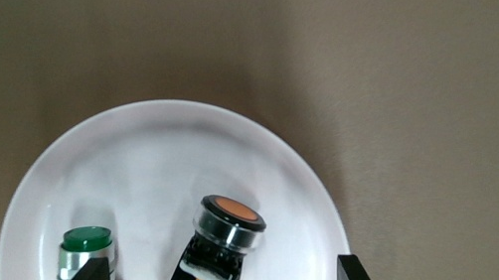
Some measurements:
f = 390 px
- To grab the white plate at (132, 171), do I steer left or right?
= left
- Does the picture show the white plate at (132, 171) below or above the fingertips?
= above
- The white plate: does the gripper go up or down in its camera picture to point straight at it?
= up
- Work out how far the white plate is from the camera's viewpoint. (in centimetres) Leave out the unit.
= 21.0
